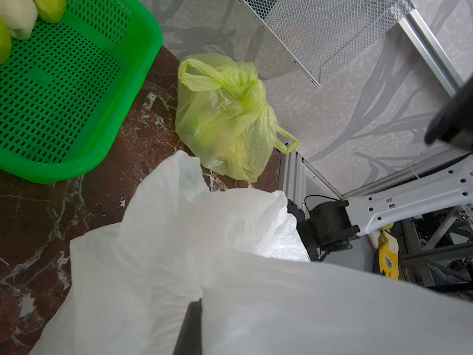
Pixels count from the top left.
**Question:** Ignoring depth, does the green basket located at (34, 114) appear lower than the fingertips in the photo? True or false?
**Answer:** False.

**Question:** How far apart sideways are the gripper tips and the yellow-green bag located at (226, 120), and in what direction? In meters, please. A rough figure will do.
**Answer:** Probably 0.04m to the right.

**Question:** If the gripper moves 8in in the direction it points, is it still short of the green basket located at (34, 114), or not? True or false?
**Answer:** true

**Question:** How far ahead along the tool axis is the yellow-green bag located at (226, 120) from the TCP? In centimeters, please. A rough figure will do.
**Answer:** Roughly 37cm ahead of the tips.

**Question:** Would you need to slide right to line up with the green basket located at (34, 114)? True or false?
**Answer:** false

